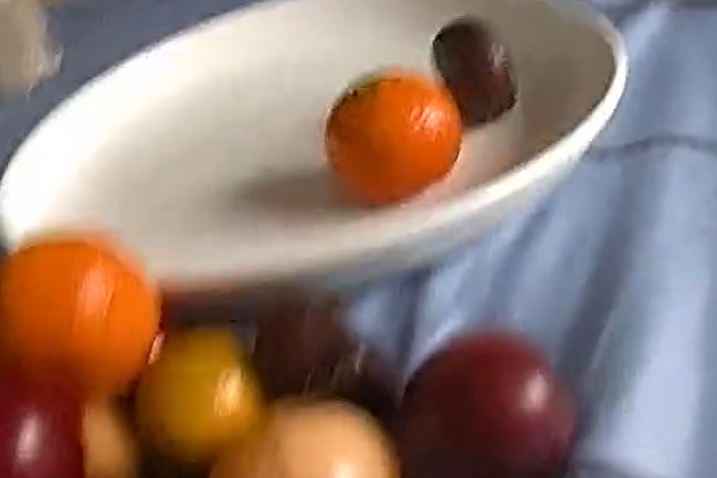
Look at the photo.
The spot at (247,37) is 0.027 m above the work surface.
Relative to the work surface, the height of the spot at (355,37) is 0.016 m.
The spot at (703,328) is 0.000 m above the work surface.
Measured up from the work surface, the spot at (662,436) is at 0.000 m.
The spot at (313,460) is 0.029 m above the work surface.
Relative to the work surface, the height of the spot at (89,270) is 0.061 m.
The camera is 0.158 m above the work surface.
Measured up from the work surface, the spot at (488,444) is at 0.022 m.
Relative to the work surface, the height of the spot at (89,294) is 0.057 m.
